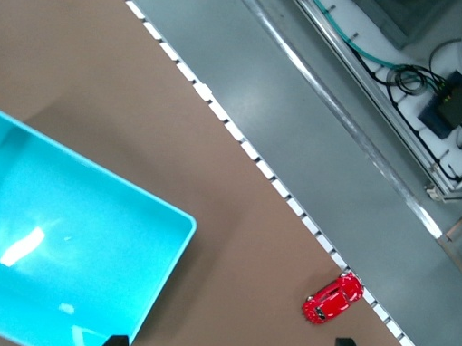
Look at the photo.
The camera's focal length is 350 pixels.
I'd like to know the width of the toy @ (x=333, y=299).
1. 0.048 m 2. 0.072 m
1
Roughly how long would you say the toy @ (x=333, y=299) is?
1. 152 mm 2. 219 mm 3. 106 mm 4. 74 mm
3
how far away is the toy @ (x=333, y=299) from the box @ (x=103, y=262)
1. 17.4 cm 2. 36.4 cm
2
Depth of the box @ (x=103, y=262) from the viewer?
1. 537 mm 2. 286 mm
1
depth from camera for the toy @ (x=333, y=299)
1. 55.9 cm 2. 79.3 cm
1
